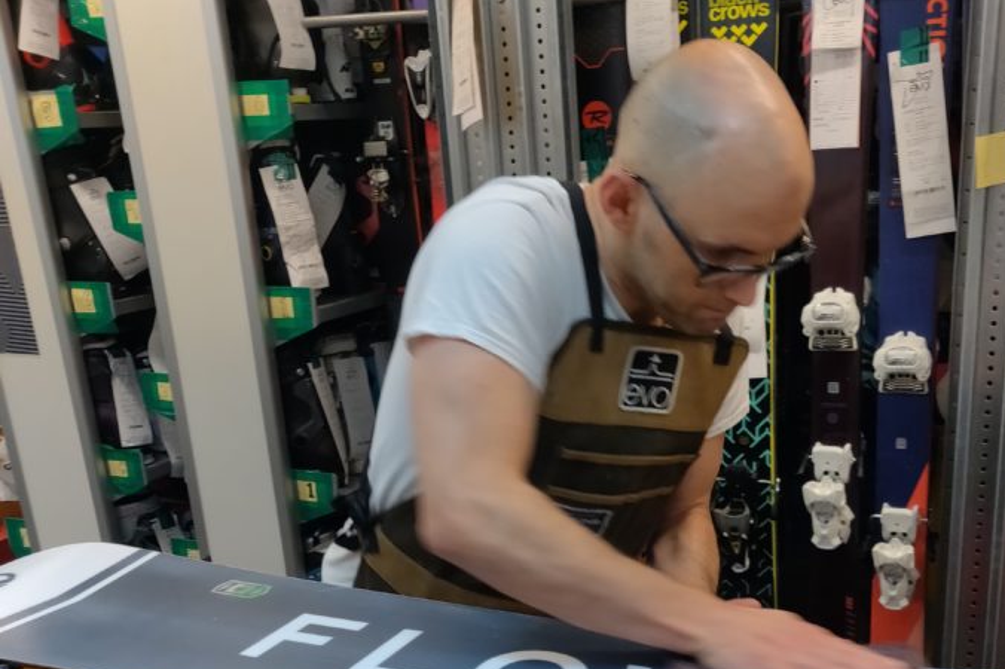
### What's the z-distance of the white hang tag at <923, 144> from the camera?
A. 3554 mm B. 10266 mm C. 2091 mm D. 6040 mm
C

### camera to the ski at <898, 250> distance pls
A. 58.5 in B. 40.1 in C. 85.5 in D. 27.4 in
C

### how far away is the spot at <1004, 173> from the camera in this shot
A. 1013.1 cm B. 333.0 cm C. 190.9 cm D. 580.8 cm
C

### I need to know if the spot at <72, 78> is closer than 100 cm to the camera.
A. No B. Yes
A

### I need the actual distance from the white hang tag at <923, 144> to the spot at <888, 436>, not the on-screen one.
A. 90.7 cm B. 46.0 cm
B

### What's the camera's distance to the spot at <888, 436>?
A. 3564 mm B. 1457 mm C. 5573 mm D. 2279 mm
D

